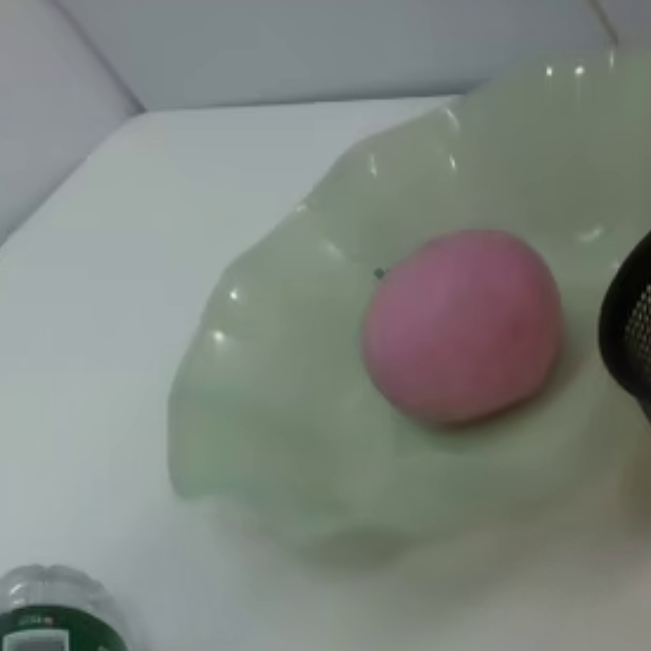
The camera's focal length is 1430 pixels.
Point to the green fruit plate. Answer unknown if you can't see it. (306, 450)
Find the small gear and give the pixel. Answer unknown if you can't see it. unknown
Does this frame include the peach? Yep
